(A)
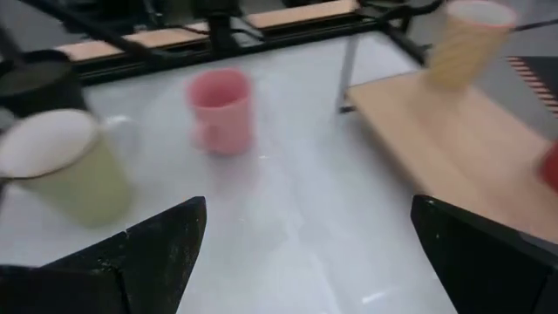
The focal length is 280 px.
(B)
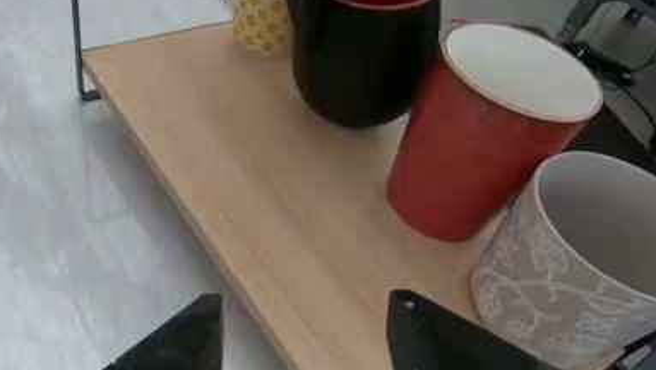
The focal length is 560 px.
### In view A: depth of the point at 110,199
about 32.7 cm

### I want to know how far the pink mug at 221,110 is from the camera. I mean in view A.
about 34.0 cm

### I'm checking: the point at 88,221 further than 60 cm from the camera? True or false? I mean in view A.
false

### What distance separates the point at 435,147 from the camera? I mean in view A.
about 36.1 cm

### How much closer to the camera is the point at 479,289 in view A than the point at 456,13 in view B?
254.9 cm

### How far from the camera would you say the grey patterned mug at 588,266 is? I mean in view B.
about 27.1 cm

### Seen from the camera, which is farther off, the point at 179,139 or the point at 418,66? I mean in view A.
the point at 418,66

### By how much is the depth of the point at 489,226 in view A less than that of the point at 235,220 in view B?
27.7 cm

